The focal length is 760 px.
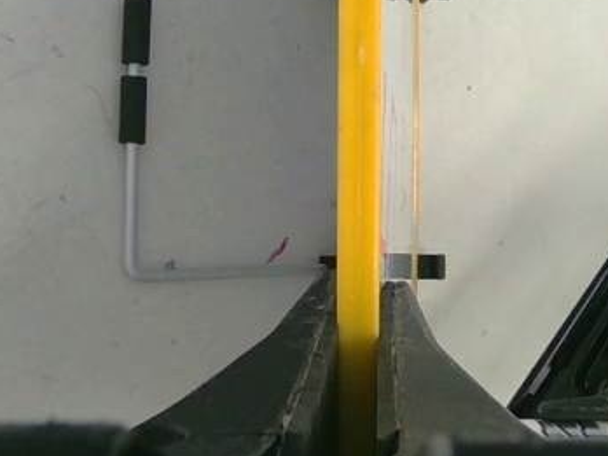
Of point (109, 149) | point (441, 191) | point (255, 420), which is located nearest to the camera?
point (255, 420)

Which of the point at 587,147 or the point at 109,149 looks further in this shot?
the point at 587,147

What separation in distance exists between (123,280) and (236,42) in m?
0.114

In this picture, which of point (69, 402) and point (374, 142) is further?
point (69, 402)

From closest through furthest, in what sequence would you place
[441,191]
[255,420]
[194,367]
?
1. [255,420]
2. [194,367]
3. [441,191]

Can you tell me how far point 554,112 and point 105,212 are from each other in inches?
13.30

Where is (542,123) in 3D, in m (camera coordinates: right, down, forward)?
(0.164, -0.072, 0.503)

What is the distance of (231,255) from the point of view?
1.105 feet

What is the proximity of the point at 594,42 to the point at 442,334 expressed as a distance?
0.273 metres

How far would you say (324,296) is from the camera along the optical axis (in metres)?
0.131

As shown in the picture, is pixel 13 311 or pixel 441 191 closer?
pixel 13 311

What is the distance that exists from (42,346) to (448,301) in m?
0.236

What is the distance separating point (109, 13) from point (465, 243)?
0.809ft

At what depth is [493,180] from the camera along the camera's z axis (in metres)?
0.467

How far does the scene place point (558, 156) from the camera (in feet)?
1.701

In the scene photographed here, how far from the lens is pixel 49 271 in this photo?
28.5 cm

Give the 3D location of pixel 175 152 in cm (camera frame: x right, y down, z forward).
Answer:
(-5.1, -3.1, 31.7)

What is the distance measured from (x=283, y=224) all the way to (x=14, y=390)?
134 mm

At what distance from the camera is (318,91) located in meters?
0.368

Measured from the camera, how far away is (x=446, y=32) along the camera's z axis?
1.420 ft

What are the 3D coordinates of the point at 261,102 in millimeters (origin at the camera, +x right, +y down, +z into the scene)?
(-18, -57, 345)

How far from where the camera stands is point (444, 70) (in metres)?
0.434

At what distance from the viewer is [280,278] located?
14.02 inches
